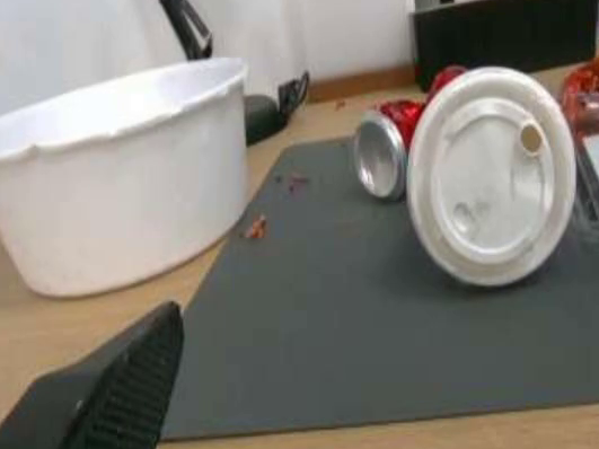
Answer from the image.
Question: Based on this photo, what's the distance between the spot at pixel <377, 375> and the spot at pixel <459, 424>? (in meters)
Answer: 0.050 m

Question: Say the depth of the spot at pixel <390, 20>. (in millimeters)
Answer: 761 mm

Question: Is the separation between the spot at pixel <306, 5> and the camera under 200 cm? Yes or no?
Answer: yes

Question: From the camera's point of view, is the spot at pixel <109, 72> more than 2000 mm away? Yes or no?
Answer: no

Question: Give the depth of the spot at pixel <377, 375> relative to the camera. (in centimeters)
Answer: 26.6 cm

